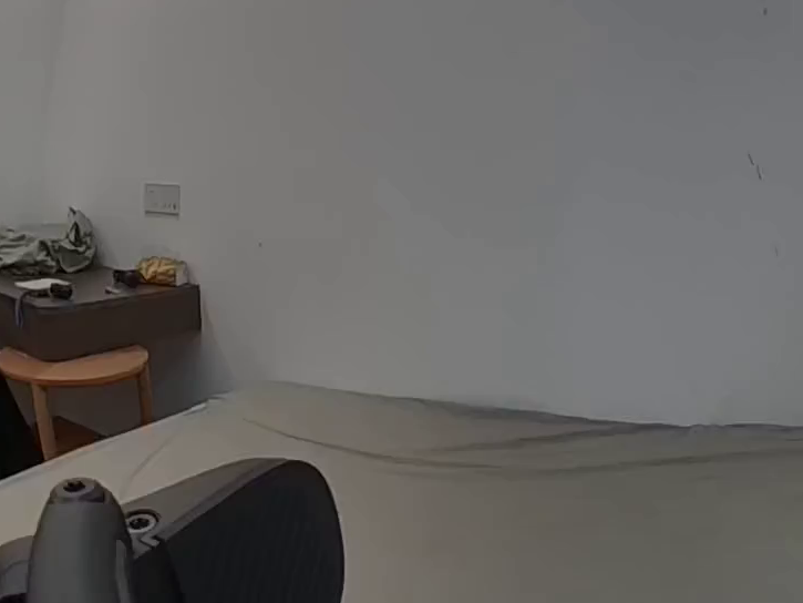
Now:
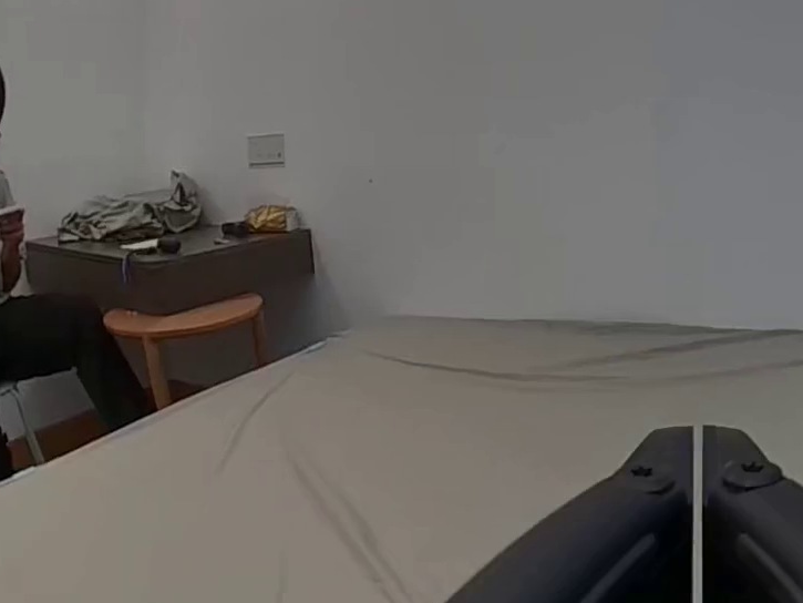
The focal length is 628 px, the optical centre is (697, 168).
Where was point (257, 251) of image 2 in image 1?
[146, 303]
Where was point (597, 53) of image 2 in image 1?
[487, 142]
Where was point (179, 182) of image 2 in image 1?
[75, 220]
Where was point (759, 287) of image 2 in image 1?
[632, 383]
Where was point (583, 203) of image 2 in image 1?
[464, 289]
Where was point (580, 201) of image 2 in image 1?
[462, 286]
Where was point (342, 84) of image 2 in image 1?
[240, 144]
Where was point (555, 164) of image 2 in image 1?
[439, 248]
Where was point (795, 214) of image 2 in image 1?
[671, 314]
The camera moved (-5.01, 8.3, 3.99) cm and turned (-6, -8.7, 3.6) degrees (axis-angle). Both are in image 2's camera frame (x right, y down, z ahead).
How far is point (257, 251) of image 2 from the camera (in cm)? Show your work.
Match in image 1: (146, 303)
Lens distortion: too large to triangulate
Depth ~ 144.8 cm
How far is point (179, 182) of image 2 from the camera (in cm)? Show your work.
Match in image 1: (75, 220)
Lens distortion: too large to triangulate
Depth ~ 160.6 cm
